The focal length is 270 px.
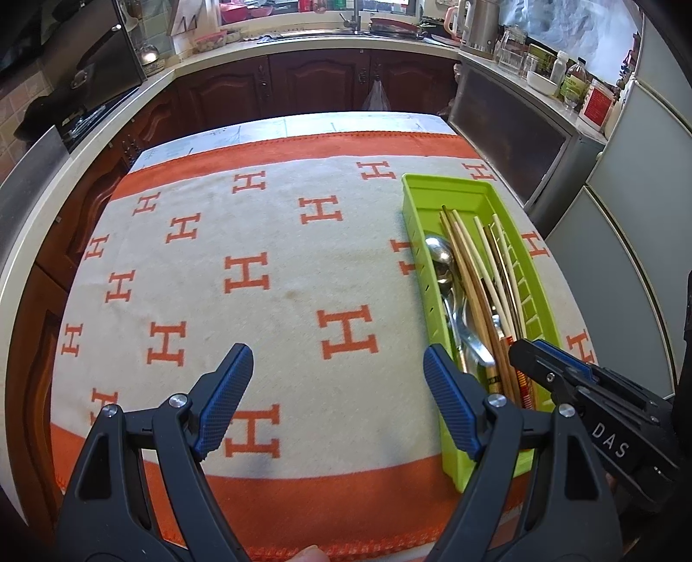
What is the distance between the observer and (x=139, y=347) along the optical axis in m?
0.204

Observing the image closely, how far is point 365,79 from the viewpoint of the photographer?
0.803 m

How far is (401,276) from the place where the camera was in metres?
0.254

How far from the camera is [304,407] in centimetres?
18.6

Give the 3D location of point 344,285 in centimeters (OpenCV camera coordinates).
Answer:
(0.5, 1.3, 24.7)

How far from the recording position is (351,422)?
18.1 cm

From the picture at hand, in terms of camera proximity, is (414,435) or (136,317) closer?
(414,435)

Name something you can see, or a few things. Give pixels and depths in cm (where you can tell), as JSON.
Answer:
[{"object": "sink", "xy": [346, 31]}, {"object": "orange-and-cream cloth", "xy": [268, 225], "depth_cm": 28.9}, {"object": "green utensil tray", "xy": [414, 190]}]

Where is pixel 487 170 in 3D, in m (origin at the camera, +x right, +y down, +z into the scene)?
(0.242, -0.165, 0.364)

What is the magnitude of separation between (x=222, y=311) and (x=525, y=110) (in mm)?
877

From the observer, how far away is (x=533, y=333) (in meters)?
0.196

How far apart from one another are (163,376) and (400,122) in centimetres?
54.1

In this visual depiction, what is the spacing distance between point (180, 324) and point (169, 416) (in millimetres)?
187

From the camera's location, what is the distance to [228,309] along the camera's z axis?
0.232 m

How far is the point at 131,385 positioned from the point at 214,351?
104mm

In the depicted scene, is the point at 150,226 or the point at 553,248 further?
the point at 553,248

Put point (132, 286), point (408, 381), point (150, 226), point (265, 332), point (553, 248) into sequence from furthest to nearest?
point (553, 248)
point (150, 226)
point (132, 286)
point (265, 332)
point (408, 381)

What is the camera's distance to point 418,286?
24.7 cm
